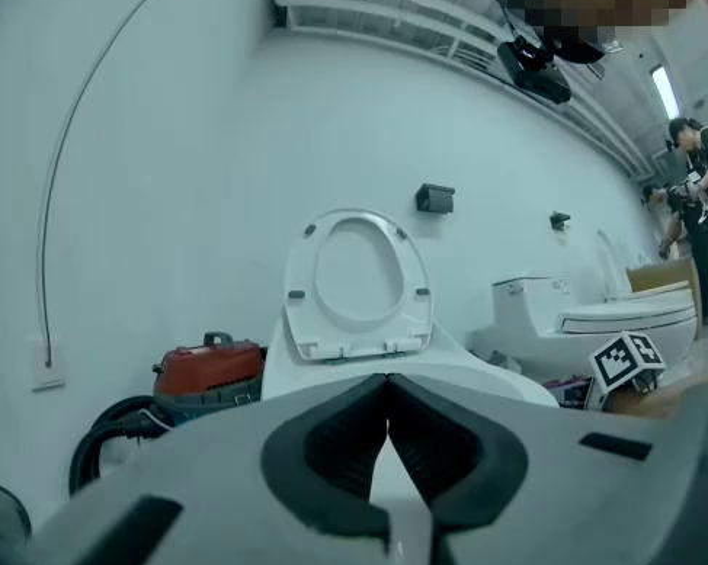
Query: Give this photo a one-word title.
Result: Toilets
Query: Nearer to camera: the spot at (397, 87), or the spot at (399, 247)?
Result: The spot at (399, 247)
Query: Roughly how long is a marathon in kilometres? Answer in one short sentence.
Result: A marathon is about 42 kilometres long.
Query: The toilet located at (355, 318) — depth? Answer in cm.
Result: About 50.1 centimetres
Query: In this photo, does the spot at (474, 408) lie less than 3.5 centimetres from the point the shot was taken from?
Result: Nope
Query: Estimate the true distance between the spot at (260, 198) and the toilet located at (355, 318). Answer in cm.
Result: About 73.7 centimetres
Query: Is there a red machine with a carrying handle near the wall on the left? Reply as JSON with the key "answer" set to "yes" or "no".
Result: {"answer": "yes"}
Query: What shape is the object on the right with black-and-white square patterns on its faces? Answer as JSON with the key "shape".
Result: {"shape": "cube"}
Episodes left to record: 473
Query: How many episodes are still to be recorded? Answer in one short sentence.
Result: There are 473 episodes left to record.
